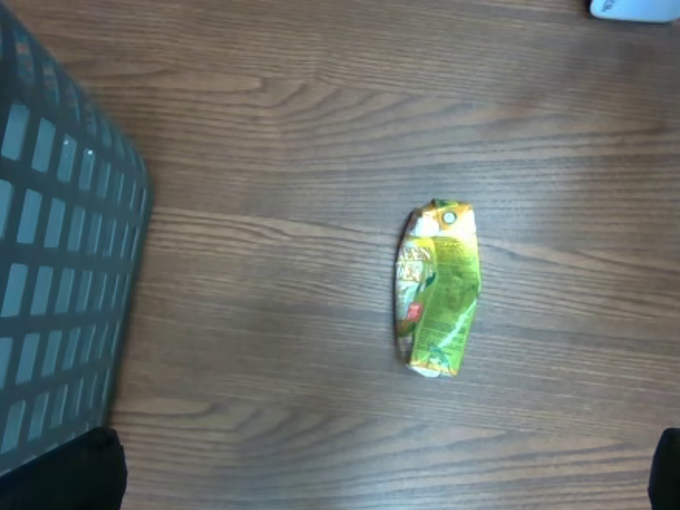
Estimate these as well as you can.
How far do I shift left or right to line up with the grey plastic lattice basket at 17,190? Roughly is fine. 17 centimeters to the left.
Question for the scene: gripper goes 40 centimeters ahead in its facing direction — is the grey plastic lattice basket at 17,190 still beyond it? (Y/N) N.
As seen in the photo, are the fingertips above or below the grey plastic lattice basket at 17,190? Below.
